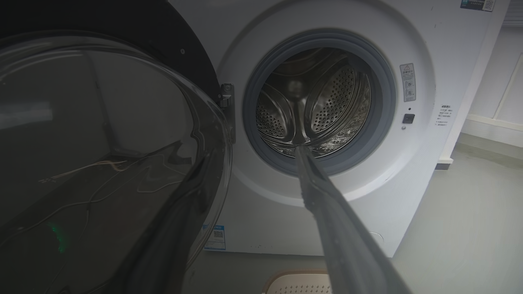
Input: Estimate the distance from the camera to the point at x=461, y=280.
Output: About 572 mm.
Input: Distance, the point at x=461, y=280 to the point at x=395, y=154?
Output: About 499 mm.
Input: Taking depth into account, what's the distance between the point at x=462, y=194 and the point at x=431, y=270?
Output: About 572 mm.
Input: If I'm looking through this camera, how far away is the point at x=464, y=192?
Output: About 951 mm.
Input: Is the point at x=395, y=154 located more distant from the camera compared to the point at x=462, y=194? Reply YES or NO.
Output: NO.
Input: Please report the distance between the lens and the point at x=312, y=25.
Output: About 387 mm.
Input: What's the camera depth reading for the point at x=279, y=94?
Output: About 808 mm.
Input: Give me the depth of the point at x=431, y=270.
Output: About 611 mm.
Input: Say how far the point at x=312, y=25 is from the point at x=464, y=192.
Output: About 1171 mm.
